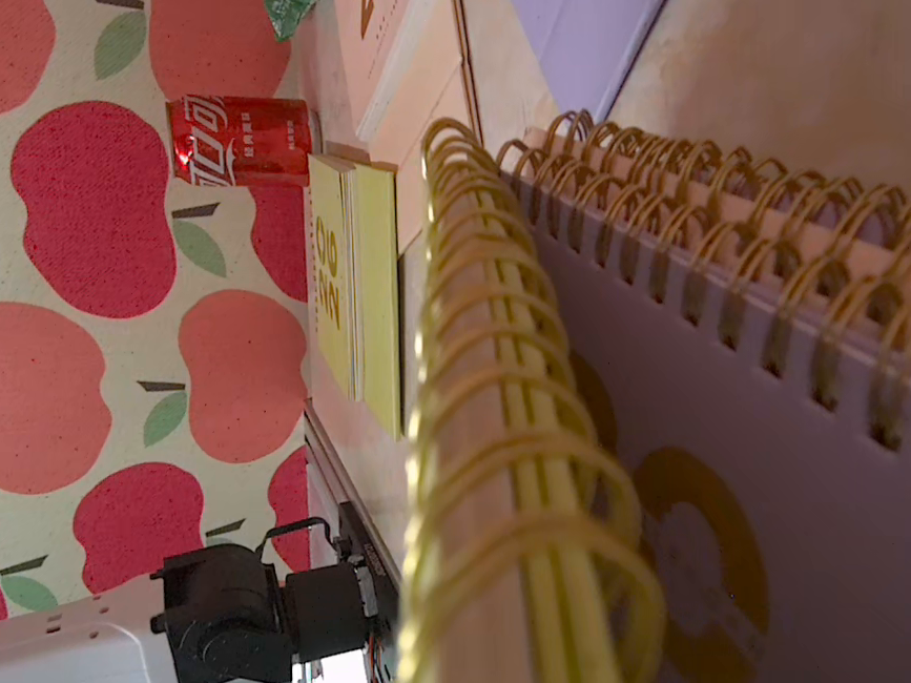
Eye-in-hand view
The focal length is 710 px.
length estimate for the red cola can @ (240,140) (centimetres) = 10.9
